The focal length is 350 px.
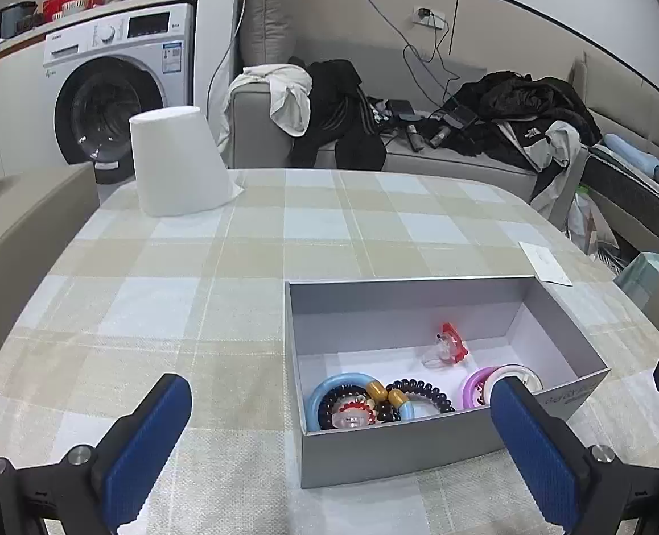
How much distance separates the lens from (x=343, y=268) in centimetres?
32.7

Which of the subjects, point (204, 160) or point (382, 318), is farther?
point (204, 160)

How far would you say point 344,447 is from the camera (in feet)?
0.436

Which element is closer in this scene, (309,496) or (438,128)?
(309,496)

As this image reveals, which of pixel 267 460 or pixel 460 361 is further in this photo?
pixel 460 361

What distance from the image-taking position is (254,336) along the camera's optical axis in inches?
9.61

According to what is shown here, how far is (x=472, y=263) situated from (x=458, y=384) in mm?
176

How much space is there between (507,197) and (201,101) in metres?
1.011

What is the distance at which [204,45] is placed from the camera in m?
0.946

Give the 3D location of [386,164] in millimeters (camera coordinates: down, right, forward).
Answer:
(-318, 173, 1040)

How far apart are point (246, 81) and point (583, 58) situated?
202.5 centimetres

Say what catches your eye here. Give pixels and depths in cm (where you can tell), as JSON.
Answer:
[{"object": "black spiral band", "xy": [424, 392]}, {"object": "grey open box", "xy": [384, 455], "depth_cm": 14.5}, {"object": "blue bangle", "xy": [338, 380]}, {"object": "purple ring", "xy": [476, 381]}, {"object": "white paper roll", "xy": [180, 162], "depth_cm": 36.0}]

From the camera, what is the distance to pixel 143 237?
0.342m

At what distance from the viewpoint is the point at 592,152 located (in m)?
1.551

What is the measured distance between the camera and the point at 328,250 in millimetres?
350

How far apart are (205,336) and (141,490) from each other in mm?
179

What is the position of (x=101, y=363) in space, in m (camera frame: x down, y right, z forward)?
(0.066, -0.162, 0.203)

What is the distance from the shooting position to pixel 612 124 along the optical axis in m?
1.562
